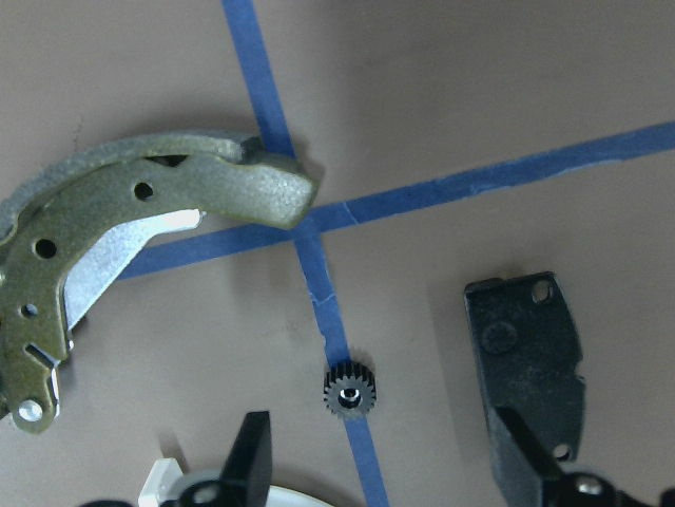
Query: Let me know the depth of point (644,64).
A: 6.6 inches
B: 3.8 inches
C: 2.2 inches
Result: A
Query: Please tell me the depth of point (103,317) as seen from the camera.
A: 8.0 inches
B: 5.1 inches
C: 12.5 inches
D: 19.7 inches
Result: A
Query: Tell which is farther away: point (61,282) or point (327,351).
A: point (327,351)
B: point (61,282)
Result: A
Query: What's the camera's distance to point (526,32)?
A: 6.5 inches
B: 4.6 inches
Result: A
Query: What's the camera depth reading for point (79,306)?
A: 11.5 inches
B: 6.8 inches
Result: B
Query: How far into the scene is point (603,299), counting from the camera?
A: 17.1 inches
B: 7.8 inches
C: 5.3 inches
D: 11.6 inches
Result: B
